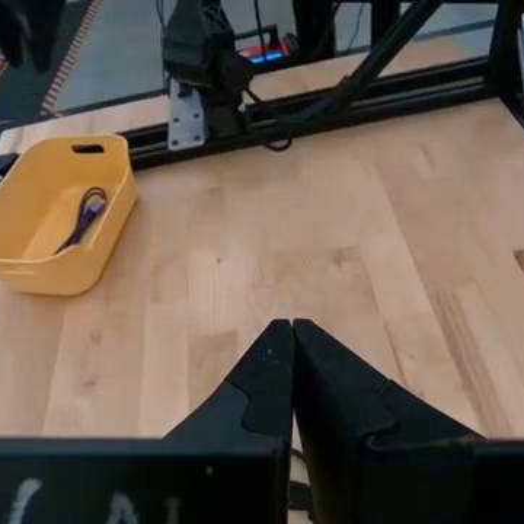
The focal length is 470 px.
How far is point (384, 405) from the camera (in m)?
0.065
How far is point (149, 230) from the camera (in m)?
0.567
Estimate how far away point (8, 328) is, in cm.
51.5
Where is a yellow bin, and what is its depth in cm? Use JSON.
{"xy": [21, 226], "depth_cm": 57.7}
